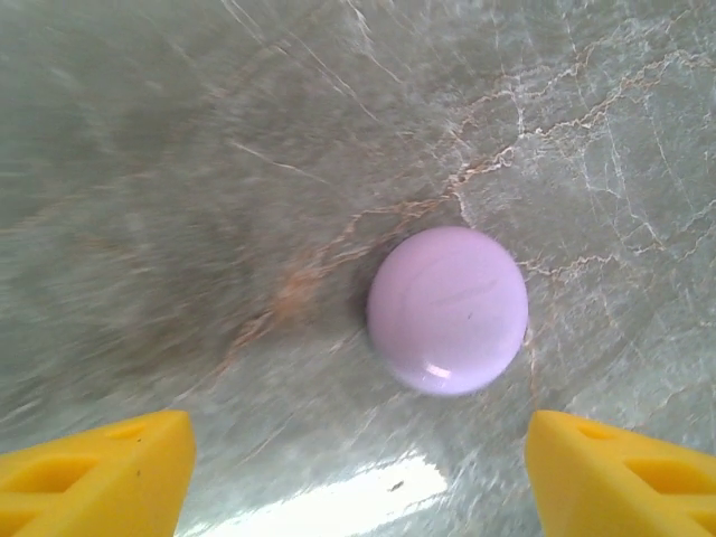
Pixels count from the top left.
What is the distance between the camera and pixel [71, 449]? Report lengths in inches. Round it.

3

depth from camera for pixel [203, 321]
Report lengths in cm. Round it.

12

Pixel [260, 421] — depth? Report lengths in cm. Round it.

13

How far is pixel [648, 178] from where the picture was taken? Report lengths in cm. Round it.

17

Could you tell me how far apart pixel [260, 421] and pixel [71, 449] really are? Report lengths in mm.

60

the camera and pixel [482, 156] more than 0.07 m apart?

yes

